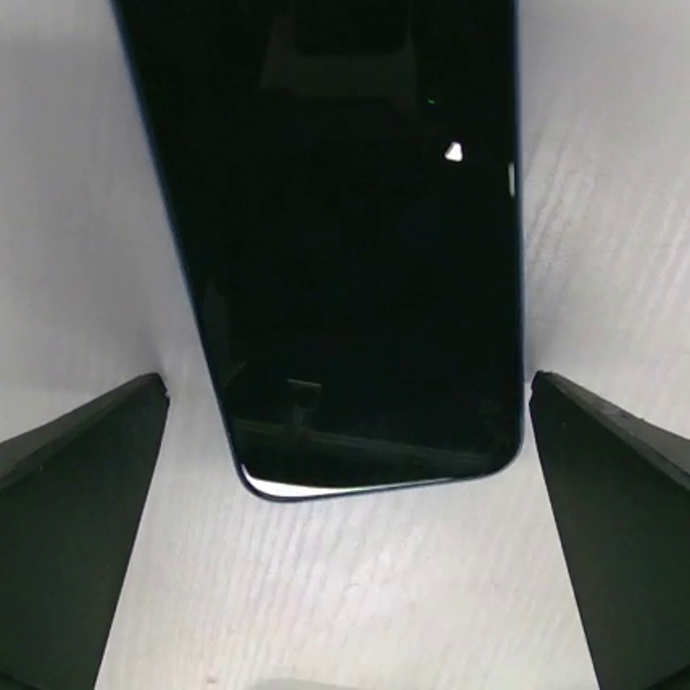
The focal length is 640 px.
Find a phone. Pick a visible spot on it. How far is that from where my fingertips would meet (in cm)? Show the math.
Where the fingertips would meet: pixel (345, 386), depth ≈ 14.9 cm
Phone: pixel (324, 60), depth ≈ 12.0 cm
Ahead = object depth - fingertip depth = 12.0 - 14.9 = -2.9 cm
Right of the fingertips ≈ -0.4 cm
Down from the fingertips ≈ -6.5 cm
Distance = √(ahead² + right² + down²) = √((-2.9)² + (-0.4)² + (-6.5)²) = 7.1 cm
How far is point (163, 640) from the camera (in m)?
0.19
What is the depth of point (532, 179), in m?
0.14
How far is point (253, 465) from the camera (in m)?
0.16
